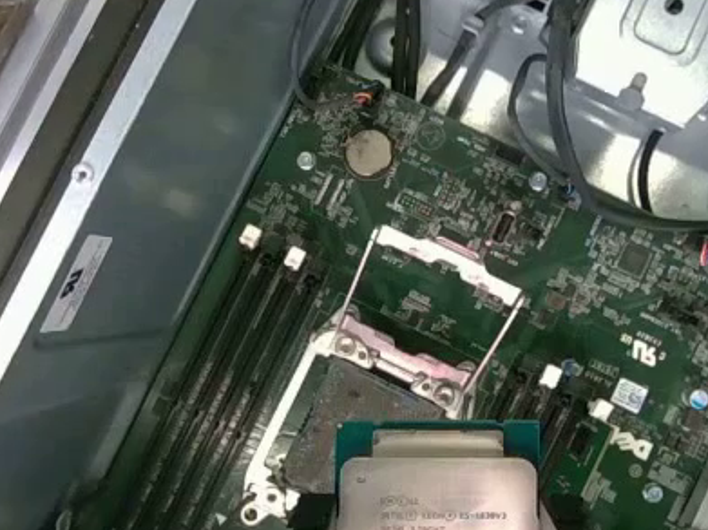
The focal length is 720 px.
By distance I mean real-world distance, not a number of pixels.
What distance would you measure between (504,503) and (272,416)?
169mm

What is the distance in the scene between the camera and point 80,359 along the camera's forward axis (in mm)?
234

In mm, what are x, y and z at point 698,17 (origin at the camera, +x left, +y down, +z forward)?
(-111, -80, 223)

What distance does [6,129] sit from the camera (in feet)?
1.144

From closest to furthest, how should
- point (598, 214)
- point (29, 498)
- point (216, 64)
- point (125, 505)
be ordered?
point (216, 64) → point (29, 498) → point (598, 214) → point (125, 505)

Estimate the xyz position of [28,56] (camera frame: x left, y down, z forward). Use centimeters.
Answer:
(15.6, -10.0, 34.9)

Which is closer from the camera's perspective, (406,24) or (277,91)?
(277,91)

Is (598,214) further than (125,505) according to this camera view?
No

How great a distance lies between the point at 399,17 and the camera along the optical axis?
32.1 cm

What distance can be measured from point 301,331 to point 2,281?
0.510 feet

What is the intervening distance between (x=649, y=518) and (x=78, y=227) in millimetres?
254

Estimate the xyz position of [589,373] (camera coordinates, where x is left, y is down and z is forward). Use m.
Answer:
(-0.100, 0.046, 0.301)

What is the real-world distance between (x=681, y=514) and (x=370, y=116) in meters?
0.215

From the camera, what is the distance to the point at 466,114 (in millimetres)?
323

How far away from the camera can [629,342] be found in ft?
0.986

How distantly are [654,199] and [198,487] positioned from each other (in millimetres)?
236

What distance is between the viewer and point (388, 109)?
312mm

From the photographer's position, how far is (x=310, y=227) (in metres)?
0.313

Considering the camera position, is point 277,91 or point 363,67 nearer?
point 277,91

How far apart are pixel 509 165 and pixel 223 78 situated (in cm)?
13.7

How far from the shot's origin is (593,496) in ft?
0.981

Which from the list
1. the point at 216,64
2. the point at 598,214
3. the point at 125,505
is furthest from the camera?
the point at 125,505

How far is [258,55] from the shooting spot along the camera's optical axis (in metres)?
0.246
